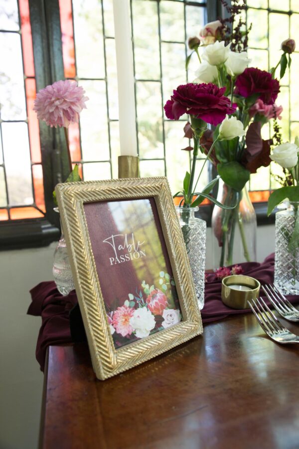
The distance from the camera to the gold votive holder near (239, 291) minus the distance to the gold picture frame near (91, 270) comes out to 142 millimeters.
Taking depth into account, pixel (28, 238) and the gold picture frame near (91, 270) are 435 millimeters apart.
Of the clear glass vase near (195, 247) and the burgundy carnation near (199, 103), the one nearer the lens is the burgundy carnation.
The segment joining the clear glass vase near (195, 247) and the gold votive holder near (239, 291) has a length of 82 millimeters.
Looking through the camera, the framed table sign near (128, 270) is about 527 millimeters away.
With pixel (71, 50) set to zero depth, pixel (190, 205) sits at -299 millimeters.
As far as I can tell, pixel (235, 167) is 726 millimeters from the camera.
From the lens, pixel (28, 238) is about 885 millimeters away.
